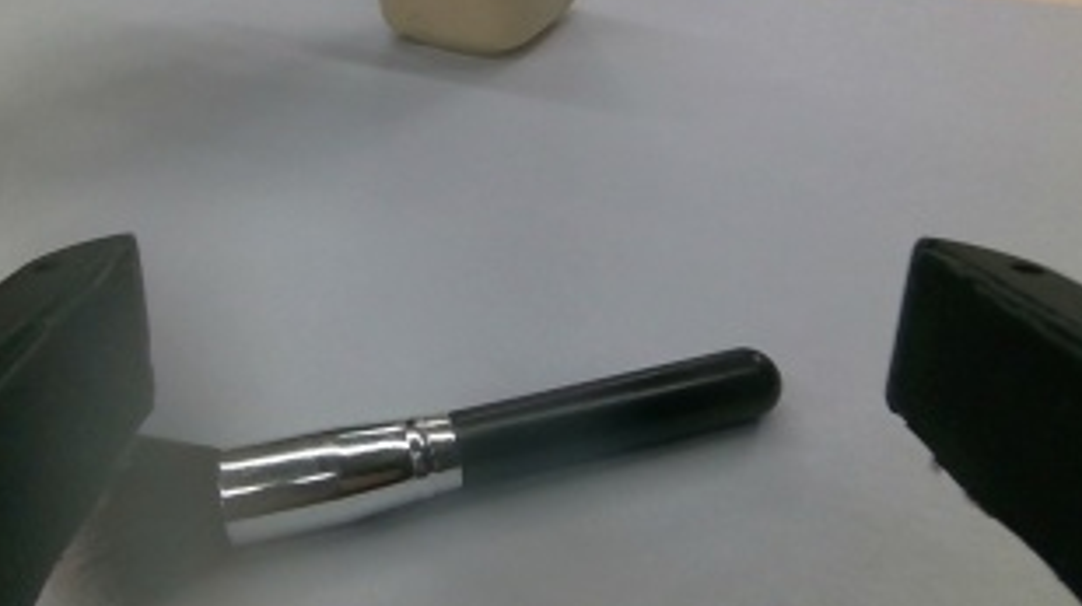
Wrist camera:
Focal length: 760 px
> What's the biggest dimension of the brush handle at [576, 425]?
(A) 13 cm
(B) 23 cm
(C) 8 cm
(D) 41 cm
C
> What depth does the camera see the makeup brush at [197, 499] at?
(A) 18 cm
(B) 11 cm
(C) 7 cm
A
